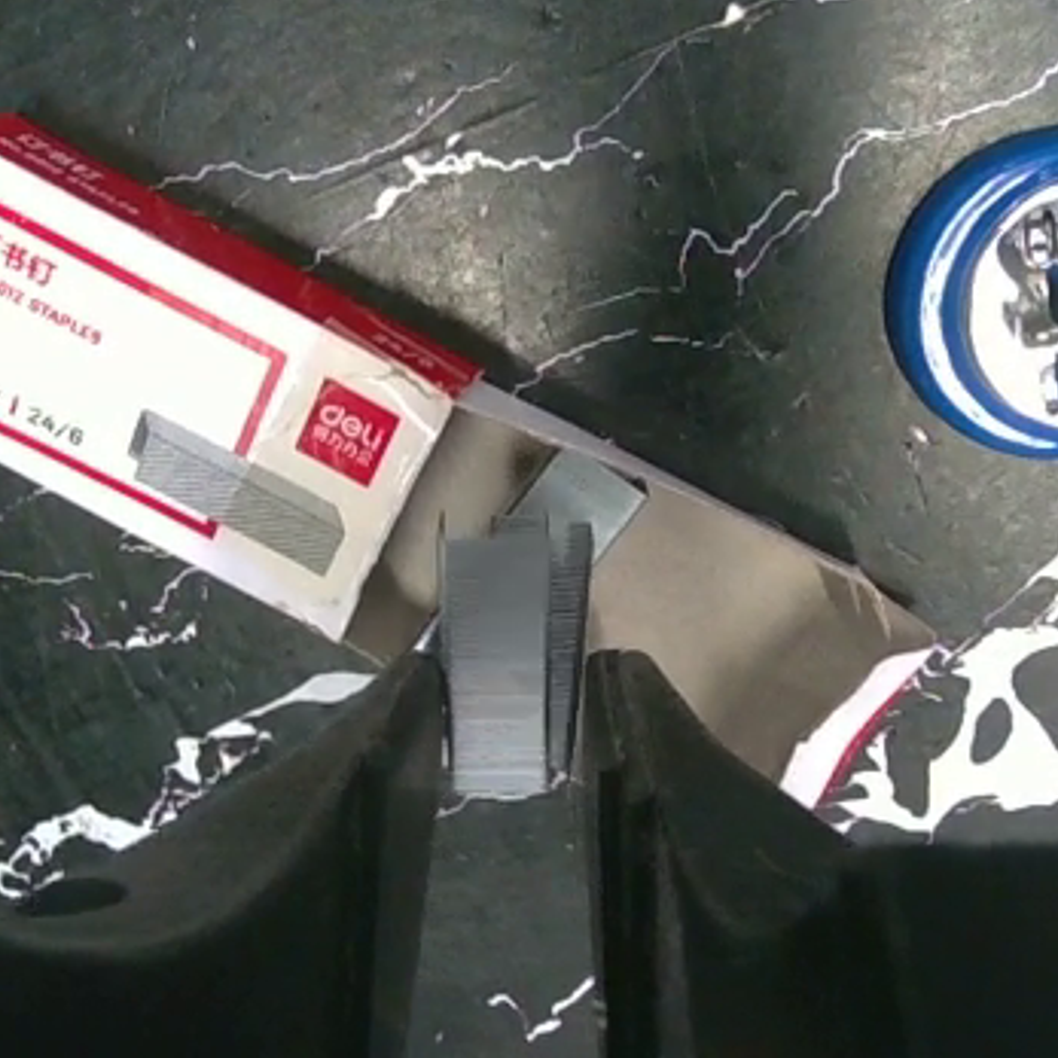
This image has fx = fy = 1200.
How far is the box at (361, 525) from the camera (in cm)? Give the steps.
Physical size ≈ 3.9 cm
Edges: (308, 624), (455, 354)
Size in the image = √((455 - 308)² + (624 - 354)²) = 307 px
Distance from the camera = focal length · physical size / size in the image = 1200 · 3.9 / 307 = 15.2 cm
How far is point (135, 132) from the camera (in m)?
0.15
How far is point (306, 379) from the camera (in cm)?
14.1
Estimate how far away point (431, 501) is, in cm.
15.7
